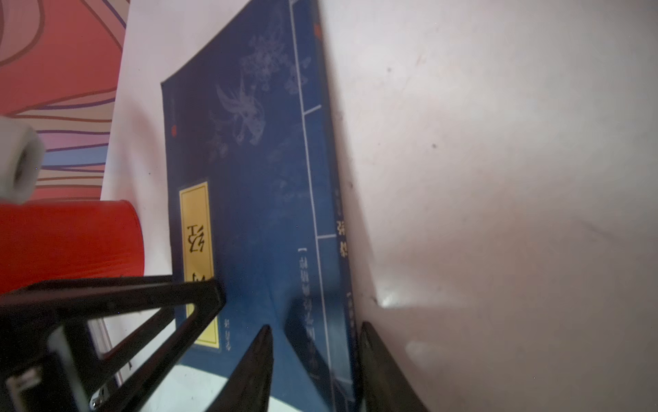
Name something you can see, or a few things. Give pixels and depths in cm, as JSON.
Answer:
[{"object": "red cup", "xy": [70, 242], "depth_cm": 19.0}]

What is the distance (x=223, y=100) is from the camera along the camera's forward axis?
0.141 meters

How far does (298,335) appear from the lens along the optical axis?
107 millimetres

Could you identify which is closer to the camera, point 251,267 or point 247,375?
point 247,375

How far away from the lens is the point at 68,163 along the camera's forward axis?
1.001ft

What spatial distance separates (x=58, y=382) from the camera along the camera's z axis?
0.091m

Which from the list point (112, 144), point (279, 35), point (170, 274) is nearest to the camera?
point (279, 35)

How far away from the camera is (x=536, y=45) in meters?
0.066

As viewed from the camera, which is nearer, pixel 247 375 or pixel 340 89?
pixel 247 375

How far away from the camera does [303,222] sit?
0.106 m

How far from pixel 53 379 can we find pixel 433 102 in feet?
0.573

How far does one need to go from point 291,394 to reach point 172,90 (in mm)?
209

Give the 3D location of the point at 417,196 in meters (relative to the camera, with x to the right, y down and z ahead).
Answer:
(0.036, -0.003, 0.085)

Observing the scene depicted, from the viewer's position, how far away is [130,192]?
246mm

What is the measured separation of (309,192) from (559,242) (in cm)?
8.3

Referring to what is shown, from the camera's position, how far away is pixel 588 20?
0.061 metres

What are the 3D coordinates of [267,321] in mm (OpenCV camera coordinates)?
(-27, 56, 120)
